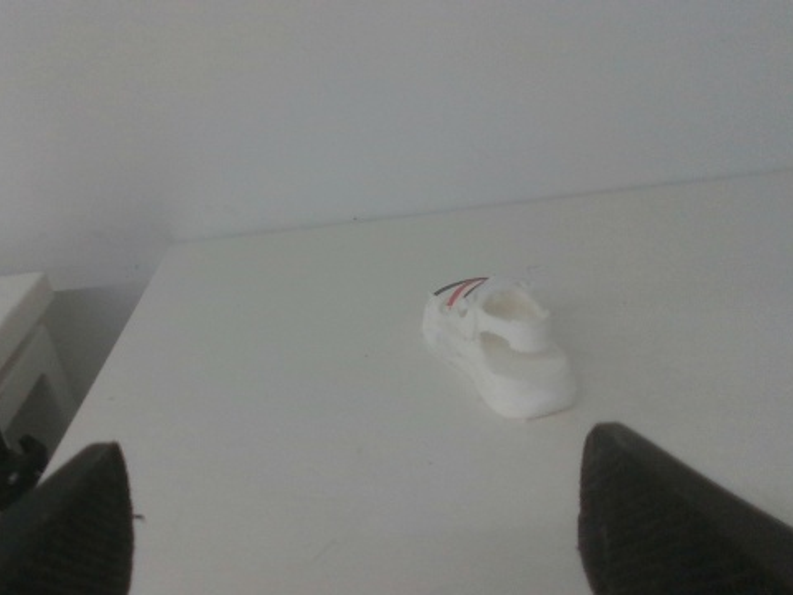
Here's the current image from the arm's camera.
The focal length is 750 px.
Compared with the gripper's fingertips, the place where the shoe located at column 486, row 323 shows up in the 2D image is higher.
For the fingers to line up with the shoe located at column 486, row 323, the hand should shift 7.2 centimeters to the right.
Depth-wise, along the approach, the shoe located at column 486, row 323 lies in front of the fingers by 24.8 centimeters.
